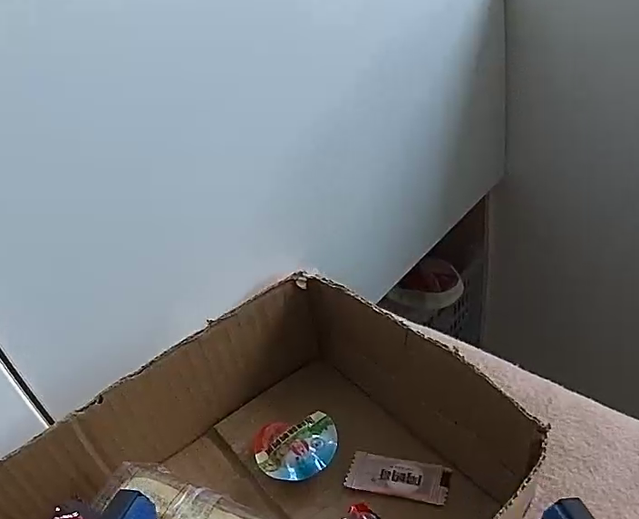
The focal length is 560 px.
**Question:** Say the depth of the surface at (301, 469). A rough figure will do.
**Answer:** 10 inches

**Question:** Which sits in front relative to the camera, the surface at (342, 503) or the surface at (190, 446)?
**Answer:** The surface at (342, 503)

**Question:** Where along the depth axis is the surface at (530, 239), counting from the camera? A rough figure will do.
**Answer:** 30 inches

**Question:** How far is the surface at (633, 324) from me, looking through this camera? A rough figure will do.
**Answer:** 27 inches

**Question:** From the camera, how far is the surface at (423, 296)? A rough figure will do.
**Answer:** 29 inches

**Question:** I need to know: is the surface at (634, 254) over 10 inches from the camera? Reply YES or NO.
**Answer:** YES

